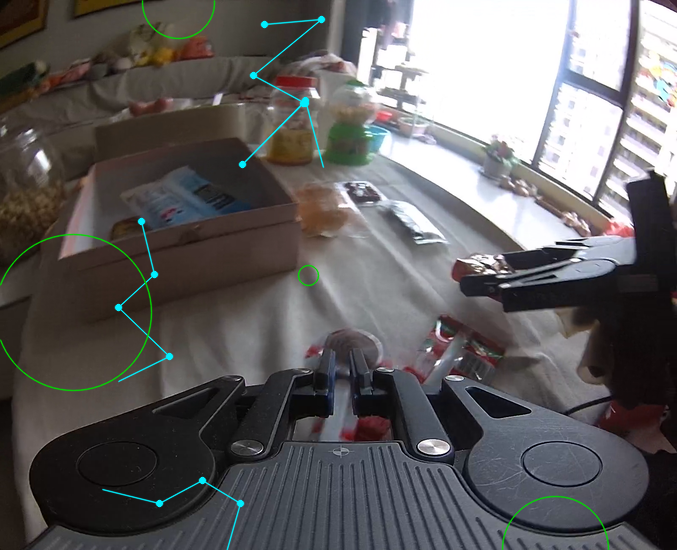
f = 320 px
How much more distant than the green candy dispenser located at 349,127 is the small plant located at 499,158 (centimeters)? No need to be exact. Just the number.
180
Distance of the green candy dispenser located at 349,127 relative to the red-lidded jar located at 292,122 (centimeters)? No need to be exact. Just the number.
10
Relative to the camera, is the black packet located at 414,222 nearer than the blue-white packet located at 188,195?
No
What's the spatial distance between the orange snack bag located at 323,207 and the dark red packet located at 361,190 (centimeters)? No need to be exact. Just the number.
13
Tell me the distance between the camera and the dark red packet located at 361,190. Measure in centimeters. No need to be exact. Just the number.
44
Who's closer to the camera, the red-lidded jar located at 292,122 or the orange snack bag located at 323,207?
orange snack bag
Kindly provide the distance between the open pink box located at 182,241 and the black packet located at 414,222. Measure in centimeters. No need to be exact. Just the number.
27
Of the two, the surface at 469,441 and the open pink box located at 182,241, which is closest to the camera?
surface at 469,441
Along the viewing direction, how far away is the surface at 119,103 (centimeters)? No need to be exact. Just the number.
134
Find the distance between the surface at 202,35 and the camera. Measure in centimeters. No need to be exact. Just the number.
150
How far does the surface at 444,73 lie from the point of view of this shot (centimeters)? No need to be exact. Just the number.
266
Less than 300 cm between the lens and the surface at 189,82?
Yes
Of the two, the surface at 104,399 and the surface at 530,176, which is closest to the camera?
surface at 104,399
